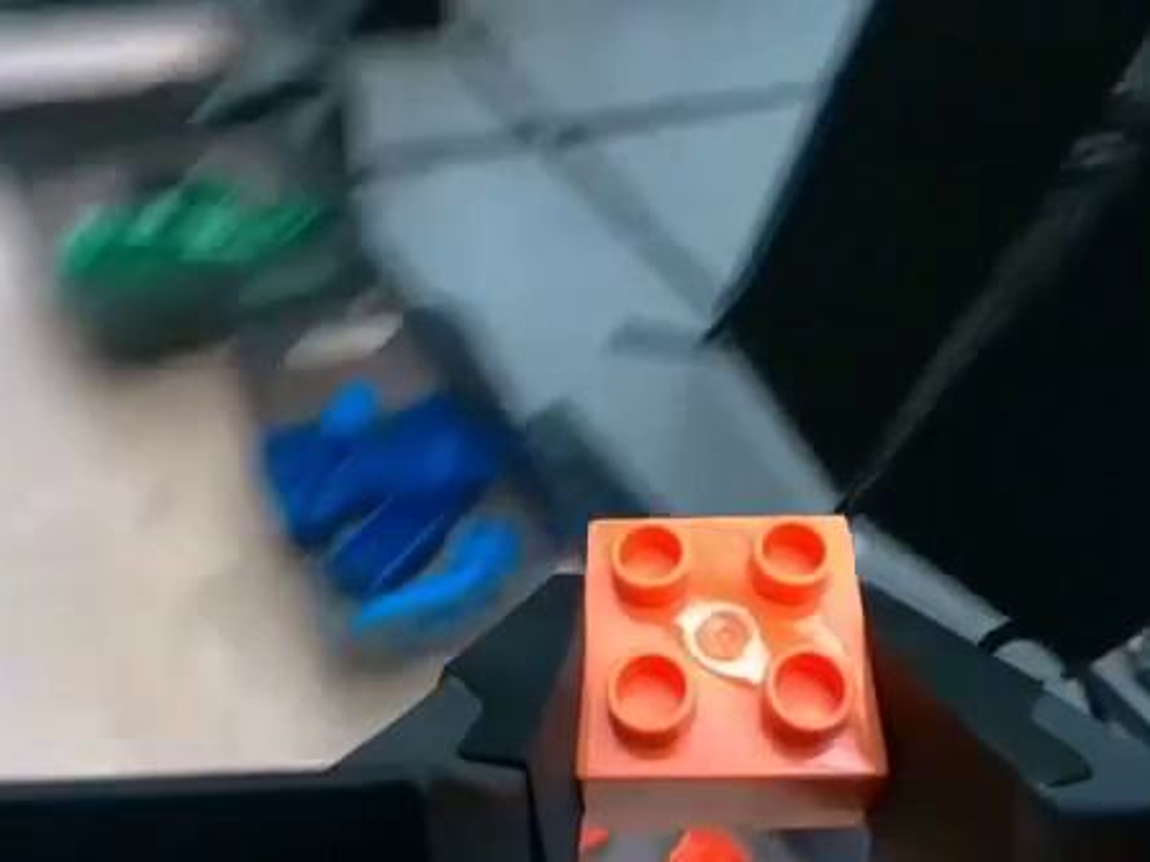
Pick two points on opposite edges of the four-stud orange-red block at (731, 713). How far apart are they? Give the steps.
Real span ~ 3.4 cm
Endpoints: (731, 519), (731, 824)
Apparent span = 824 - 519 = 305 px
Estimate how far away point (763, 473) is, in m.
1.739
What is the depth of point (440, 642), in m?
0.444
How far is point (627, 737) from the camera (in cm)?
8.2
